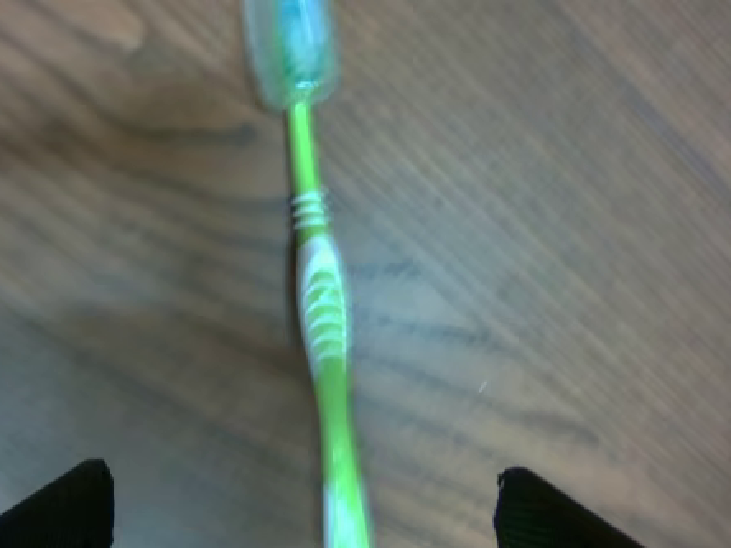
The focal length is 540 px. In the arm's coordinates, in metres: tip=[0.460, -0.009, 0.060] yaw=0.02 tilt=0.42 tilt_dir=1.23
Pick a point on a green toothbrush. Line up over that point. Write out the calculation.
Green toothbrush: pixel (287, 23)
Going straight down, the gripper lands at: (272, 396)
Error right in the picture ≈ 0.000 m
Error up in the picture ≈ 0.099 m
Picture right, in the arm's axes = (cos(yaw), sin(yaw)) = (cos(0.02), sin(0.02)) = (1.000, 0.020)
Picture up, in the arm's axes = (-sin(yaw), cos(yaw)) = (-0.020, 1.000)
Move = error right * picture right + error up * picture up = 0.000 * (1.000, 0.020) + 0.099 * (-0.020, 1.000) = (-0.002, 0.099) m
New position = tip + move = (0.460, -0.009) + (-0.002, 0.099) = (0.458, 0.090) m
Length of the move = sqrt((-0.002)^2 + 0.099^2) = 0.099 m
Lined up to begin with (within 0.02 m)? 0.099 >= 0.02, so no
